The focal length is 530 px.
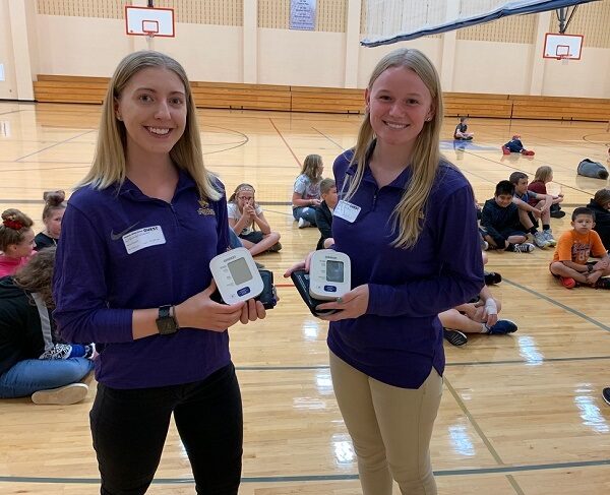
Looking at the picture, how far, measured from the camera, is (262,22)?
20062 mm

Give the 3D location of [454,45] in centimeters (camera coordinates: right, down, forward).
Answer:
(592, -799, 2081)

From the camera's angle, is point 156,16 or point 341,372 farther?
point 156,16

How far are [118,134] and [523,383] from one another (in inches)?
112

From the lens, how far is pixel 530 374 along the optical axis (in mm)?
3359

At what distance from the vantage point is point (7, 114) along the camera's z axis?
16.5 metres

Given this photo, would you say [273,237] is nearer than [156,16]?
Yes

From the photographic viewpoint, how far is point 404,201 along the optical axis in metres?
1.52

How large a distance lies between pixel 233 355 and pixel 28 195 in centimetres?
513

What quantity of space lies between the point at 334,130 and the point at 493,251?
35.1ft

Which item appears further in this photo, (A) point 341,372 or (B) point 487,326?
(B) point 487,326

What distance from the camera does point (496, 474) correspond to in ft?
8.02

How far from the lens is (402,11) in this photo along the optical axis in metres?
13.3

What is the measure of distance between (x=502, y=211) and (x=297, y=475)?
4.71 metres

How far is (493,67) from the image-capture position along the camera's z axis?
21.5 meters

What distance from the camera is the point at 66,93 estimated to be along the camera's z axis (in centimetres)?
1975

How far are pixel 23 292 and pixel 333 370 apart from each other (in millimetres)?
2007

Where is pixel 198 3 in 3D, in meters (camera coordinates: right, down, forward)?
(-3.99, -9.16, 19.78)

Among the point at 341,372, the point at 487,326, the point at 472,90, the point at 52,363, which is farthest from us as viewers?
the point at 472,90

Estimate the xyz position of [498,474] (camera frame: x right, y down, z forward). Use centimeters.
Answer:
(90, 105, 245)

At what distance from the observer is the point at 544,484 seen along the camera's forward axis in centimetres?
239

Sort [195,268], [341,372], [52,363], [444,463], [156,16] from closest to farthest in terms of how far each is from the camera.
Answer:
[195,268] → [341,372] → [444,463] → [52,363] → [156,16]

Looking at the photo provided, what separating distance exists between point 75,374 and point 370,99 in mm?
2380
